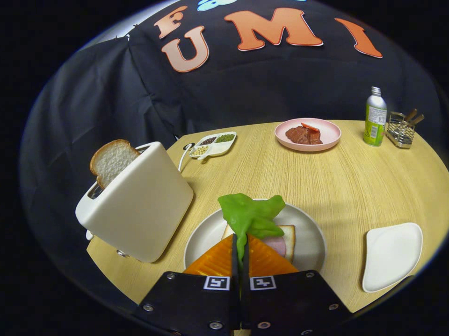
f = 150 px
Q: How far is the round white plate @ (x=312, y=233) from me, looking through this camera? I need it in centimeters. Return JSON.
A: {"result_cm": 16.4}
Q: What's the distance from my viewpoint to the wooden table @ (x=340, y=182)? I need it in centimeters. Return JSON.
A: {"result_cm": 23.6}
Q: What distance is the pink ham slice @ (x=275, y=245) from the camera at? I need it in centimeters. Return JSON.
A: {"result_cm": 15.7}
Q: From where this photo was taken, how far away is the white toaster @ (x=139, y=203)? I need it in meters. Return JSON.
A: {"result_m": 0.199}
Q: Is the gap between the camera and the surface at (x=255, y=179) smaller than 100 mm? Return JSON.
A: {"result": false}
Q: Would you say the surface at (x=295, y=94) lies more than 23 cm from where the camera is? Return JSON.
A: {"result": true}
